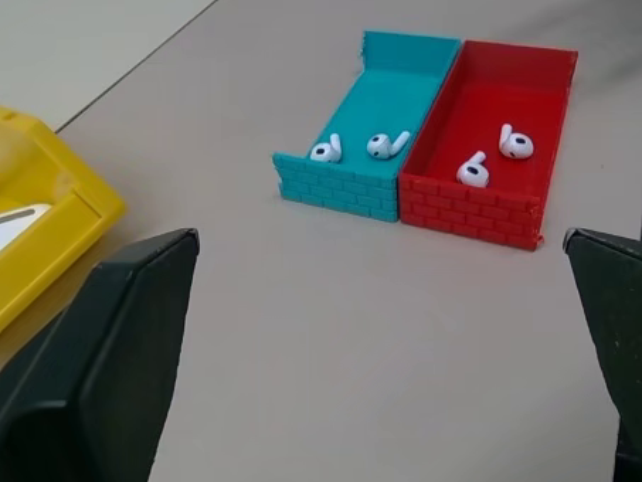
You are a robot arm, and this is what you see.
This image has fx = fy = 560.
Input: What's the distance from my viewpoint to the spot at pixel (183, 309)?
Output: 9.5 centimetres
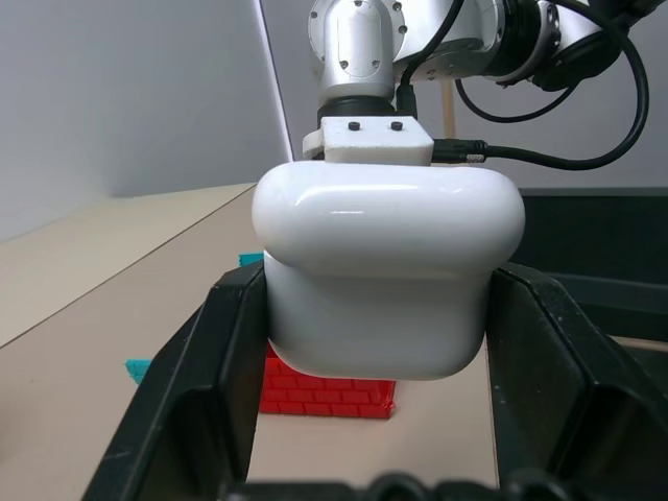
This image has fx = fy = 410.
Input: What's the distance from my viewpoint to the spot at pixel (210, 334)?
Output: 6.7 centimetres
